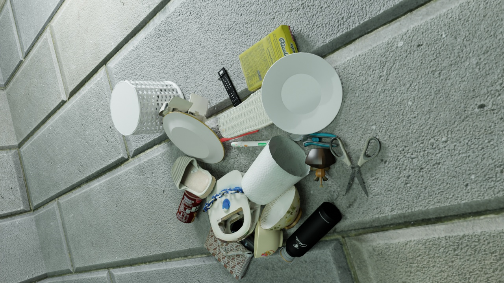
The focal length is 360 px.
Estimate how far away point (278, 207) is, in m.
0.953
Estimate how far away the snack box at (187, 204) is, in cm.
126.6
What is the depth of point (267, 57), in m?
0.976
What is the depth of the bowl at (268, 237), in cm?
103.8
